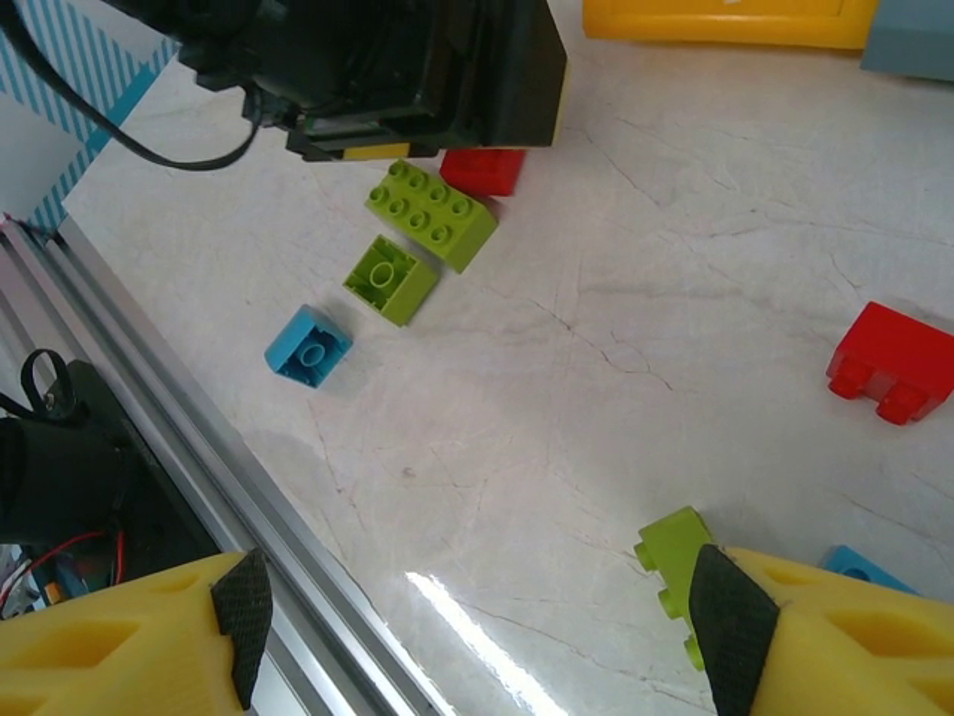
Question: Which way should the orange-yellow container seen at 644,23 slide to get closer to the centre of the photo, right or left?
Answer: left

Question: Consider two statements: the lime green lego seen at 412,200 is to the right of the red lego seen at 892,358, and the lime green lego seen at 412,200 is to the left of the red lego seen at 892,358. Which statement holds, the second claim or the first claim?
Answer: the second claim

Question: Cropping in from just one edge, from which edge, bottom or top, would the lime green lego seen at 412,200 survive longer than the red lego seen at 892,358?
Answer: bottom

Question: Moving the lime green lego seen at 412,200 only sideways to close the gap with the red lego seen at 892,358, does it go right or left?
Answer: right

